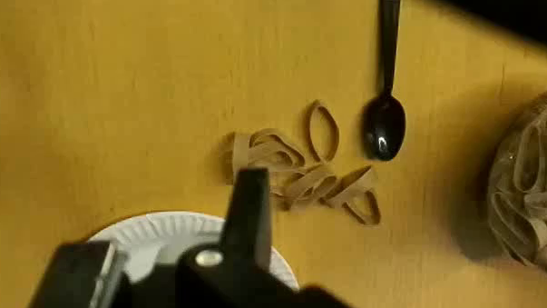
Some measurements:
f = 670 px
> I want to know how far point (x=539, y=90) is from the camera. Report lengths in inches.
Maybe 22.4 in.
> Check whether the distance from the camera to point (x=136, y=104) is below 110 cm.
yes
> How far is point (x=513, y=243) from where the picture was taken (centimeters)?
It's 54.4 cm away.
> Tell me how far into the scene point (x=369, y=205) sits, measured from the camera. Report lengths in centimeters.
Looks like 60.4 cm.
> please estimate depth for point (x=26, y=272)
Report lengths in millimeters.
I'd say 610 mm.
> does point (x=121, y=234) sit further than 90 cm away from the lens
no
